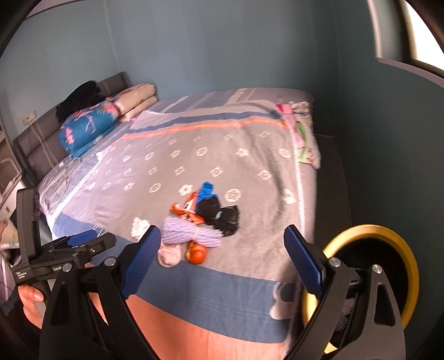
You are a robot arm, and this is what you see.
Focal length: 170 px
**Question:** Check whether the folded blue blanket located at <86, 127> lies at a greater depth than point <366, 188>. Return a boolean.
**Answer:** True

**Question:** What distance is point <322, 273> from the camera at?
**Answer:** 7 cm

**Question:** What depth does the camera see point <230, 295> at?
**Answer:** 27 cm

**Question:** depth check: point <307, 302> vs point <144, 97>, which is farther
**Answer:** Point <144, 97>

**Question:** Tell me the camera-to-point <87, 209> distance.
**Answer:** 56 cm

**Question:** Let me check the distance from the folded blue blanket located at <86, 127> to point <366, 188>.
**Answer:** 205 cm

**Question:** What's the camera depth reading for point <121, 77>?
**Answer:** 185 cm

